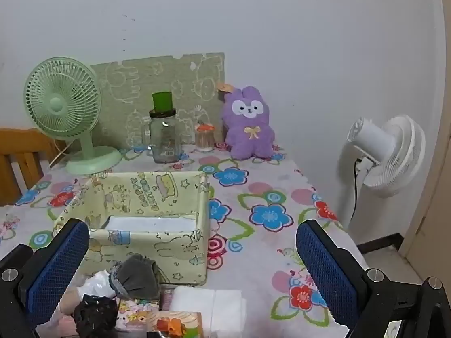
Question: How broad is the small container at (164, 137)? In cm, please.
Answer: 7.2 cm

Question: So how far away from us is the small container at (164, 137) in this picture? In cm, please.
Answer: 64.9 cm

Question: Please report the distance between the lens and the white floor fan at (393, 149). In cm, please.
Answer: 58.9 cm

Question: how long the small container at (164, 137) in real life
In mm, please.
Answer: 187 mm

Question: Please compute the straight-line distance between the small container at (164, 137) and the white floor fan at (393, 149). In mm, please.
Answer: 699 mm

